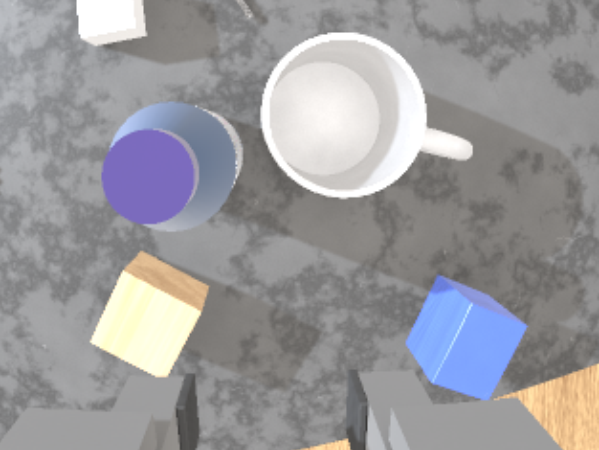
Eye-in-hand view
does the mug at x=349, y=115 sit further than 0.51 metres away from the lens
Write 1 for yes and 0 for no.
0

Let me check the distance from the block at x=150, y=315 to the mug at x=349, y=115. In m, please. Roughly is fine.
0.16

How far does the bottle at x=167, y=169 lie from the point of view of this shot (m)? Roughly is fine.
0.16

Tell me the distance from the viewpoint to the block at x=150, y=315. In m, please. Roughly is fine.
0.27

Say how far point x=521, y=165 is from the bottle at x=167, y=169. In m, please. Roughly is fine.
0.24

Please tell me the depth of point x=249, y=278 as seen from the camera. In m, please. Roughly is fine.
0.32

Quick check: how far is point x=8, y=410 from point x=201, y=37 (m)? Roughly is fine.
0.28

